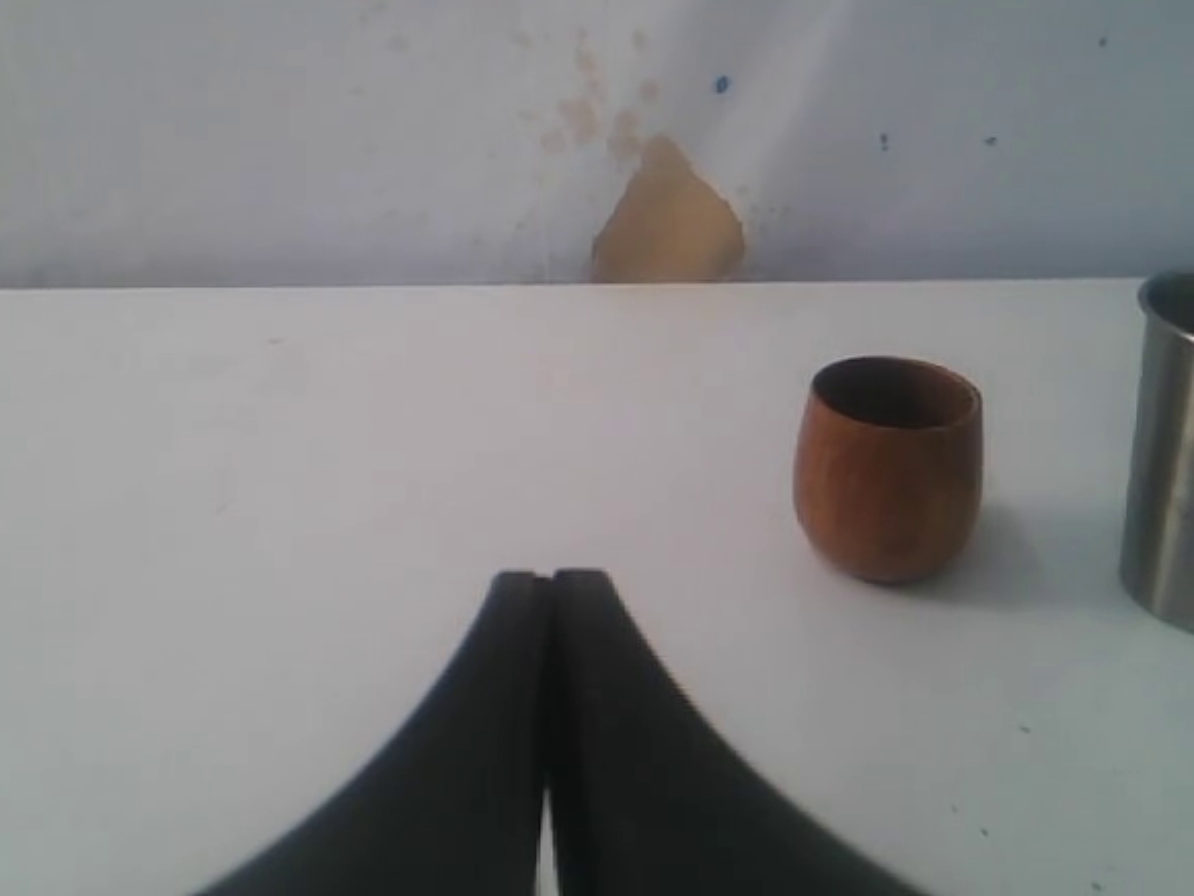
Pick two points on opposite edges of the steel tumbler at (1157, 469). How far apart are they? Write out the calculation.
Physical size ≈ 13.1 cm
Edges: (1157, 276), (1157, 617)
Size in the image = 617 - 276 = 341 px
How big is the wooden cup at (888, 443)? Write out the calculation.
Physical size ≈ 9.3 cm
Edges: (888, 358), (888, 584)
Size in the image = 584 - 358 = 226 px
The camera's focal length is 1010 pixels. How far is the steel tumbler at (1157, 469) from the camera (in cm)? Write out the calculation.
Distance from the camera = focal length · physical size / size in the image = 1010 · 13.1 / 341 = 38.8 cm
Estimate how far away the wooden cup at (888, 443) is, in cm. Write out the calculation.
Distance from the camera = focal length · physical size / size in the image = 1010 · 9.3 / 226 = 41.6 cm
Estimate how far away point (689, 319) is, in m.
0.64
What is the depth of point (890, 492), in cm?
38.5
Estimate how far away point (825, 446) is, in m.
0.40
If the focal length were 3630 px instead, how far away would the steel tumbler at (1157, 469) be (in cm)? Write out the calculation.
Distance from the camera = focal length · physical size / size in the image = 3630 · 13.1 / 341 = 139.5 cm
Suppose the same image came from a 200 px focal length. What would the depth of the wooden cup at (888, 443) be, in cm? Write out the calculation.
Distance from the camera = focal length · physical size / size in the image = 200 · 9.3 / 226 = 8.2 cm
